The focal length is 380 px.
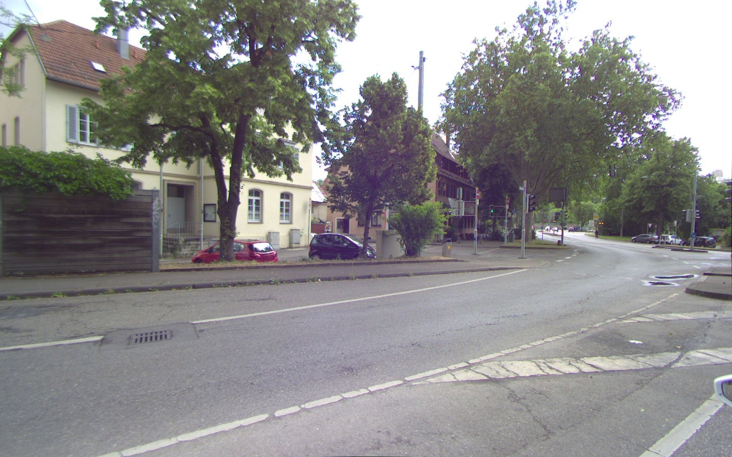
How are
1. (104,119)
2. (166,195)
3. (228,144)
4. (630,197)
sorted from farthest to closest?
1. (630,197)
2. (166,195)
3. (228,144)
4. (104,119)

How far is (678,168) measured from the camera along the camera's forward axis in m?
63.9

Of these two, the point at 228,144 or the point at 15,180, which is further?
the point at 228,144

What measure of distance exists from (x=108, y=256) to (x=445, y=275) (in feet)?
29.6

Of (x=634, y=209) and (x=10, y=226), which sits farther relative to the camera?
(x=634, y=209)

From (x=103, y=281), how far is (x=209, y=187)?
16595 millimetres

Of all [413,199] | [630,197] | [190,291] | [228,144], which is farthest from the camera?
[630,197]

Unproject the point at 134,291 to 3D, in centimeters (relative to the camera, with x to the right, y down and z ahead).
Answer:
(-472, 116, 756)

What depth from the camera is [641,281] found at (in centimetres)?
1132

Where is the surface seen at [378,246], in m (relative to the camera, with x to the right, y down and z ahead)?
(0.41, 0.65, 17.13)

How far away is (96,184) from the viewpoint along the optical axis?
891 cm

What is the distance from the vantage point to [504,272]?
12.6 metres

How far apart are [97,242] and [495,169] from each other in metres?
37.8

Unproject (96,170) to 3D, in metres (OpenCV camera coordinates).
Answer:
(-6.57, -1.41, 9.05)

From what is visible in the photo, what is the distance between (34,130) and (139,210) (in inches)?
586

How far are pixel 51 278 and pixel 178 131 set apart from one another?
6209 millimetres

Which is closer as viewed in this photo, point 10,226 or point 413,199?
point 10,226

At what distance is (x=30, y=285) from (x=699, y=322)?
12165mm

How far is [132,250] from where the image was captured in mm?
9585

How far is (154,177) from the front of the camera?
22.1m

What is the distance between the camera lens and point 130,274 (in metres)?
8.80

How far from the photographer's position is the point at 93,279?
8202 millimetres

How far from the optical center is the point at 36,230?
8584mm
